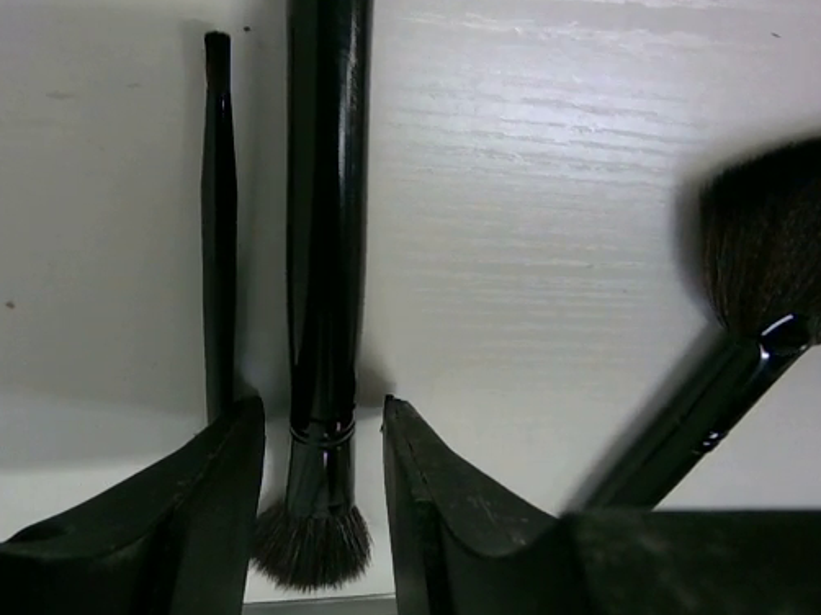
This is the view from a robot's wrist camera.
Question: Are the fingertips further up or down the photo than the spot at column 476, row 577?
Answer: up

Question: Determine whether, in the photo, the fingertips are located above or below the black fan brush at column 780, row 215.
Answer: below

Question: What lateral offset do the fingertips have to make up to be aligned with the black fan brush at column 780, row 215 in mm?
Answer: 87 mm to the right

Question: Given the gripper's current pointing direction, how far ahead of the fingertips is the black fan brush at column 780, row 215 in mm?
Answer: 10 mm

